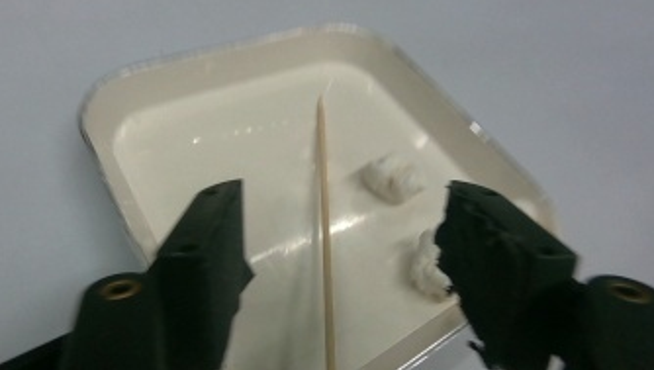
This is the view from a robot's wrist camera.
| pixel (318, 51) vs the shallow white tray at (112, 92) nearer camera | shallow white tray at (112, 92) |
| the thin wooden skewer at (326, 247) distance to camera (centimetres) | 16 |
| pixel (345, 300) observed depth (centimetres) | 15 |
